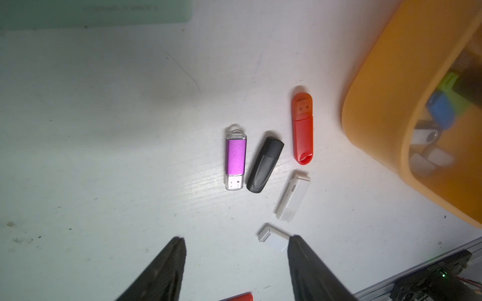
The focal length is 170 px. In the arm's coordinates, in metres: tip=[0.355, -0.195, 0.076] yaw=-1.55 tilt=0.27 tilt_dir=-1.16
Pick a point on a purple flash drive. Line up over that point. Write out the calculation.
Purple flash drive: pixel (235, 156)
Where the gripper would land: (221, 180)
Error right in the picture ≈ 0.013 m
Error up in the picture ≈ 0.025 m
Picture right, in the arm's axes = (cos(yaw), sin(yaw)) = (cos(-1.55), sin(-1.55)) = (0.021, -1.000)
Picture up, in the arm's axes = (-sin(yaw), cos(yaw)) = (1.000, 0.021)
Move = error right × picture right + error up × picture up = 0.013 × (0.021, -1.000) + 0.025 × (1.000, 0.021) = (0.025, -0.012) m
Target = tip + move = (0.355, -0.195) + (0.025, -0.012) = (0.380, -0.207) m
Distance to move = √(0.025² + (-0.012)²) = 0.028 m
Lined up to begin with (within 0.02 m)? 0.028 ≥ 0.02, so no
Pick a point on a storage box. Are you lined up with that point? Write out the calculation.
Storage box: pixel (378, 104)
Where the gripper would land: (221, 180)
Error right in the picture ≈ 0.112 m
Error up in the picture ≈ 0.065 m
Picture right, in the arm's axes = (cos(yaw), sin(yaw)) = (cos(-1.55), sin(-1.55)) = (0.021, -1.000)
Picture up, in the arm's axes = (-sin(yaw), cos(yaw)) = (1.000, 0.021)
Move = error right × picture right + error up × picture up = 0.112 × (0.021, -1.000) + 0.065 × (1.000, 0.021) = (0.067, -0.111) m
Target = tip + move = (0.355, -0.195) + (0.067, -0.111) = (0.422, -0.306) m
Distance to move = √(0.067² + (-0.111)²) = 0.130 m
Lined up (within 0.02 m)? 0.130 ≥ 0.02, so no
